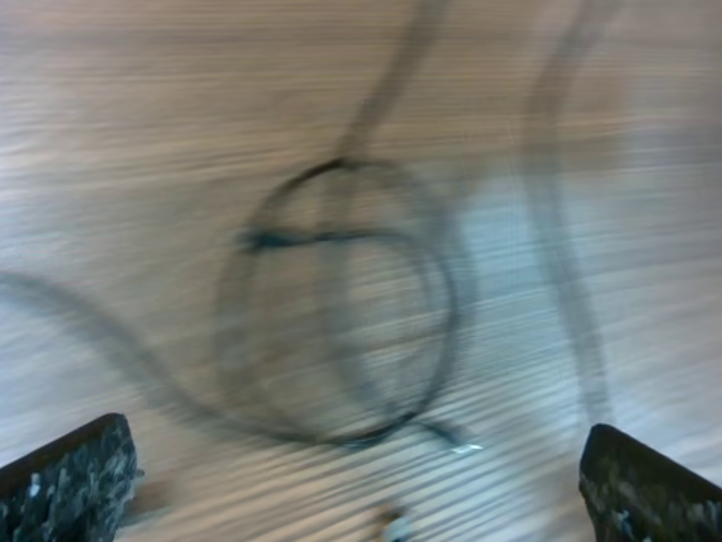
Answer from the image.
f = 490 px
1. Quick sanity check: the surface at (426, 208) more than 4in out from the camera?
yes
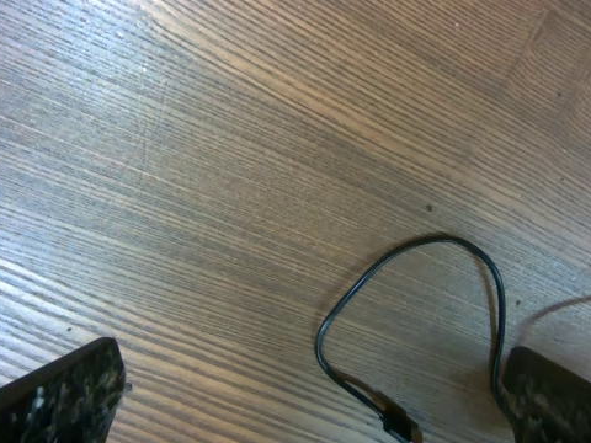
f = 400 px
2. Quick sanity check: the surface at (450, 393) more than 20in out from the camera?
no
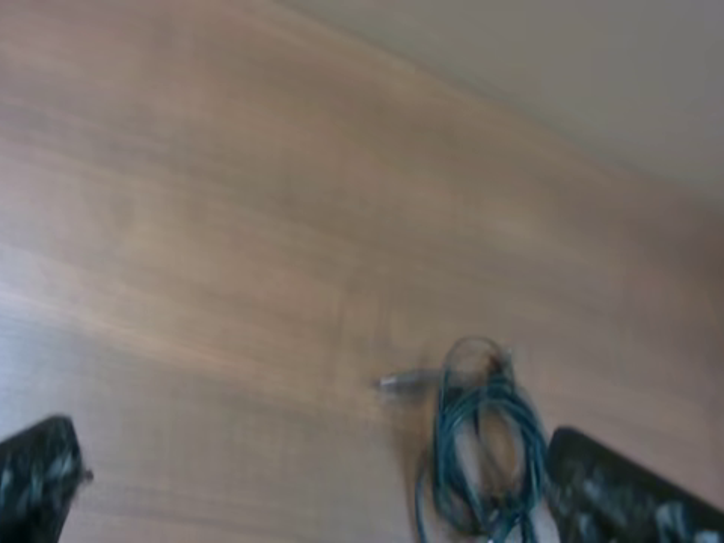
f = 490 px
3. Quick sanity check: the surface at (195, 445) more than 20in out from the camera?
no
